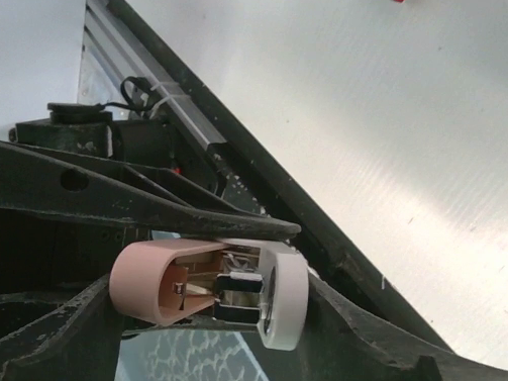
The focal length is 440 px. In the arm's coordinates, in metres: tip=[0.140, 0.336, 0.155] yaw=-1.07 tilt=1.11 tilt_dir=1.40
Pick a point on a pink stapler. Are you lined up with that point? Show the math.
Pink stapler: pixel (207, 293)
Spot straight below the gripper: (452, 217)
Offset right in the image ≈ 0.003 m
Offset up in the image ≈ -0.004 m
Image right, in the arm's axes = (cos(yaw), sin(yaw)) = (cos(-1.07), sin(-1.07)) = (0.480, -0.877)
Image up, in the arm's axes = (-sin(yaw), cos(yaw)) = (0.877, 0.480)
Move = offset right * image right + offset up * image up = 0.003 * (0.480, -0.877) + (-0.004) * (0.877, 0.480) = (-0.002, -0.005) m
Goal = tip + move = (0.140, 0.336) + (-0.002, -0.005) = (0.138, 0.331) m
Distance to move = sqrt((-0.002)^2 + (-0.005)^2) = 0.005 m
Lined up (within 0.02 m)? 0.005 < 0.02, so yes
